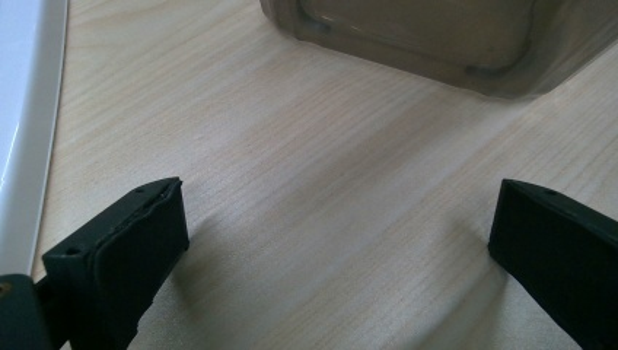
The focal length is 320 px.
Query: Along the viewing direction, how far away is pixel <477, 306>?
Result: Somewhere near 8.9cm.
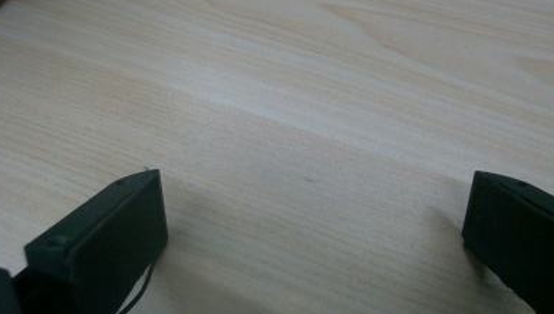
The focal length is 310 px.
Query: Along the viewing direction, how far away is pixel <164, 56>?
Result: Somewhere near 14.1cm.
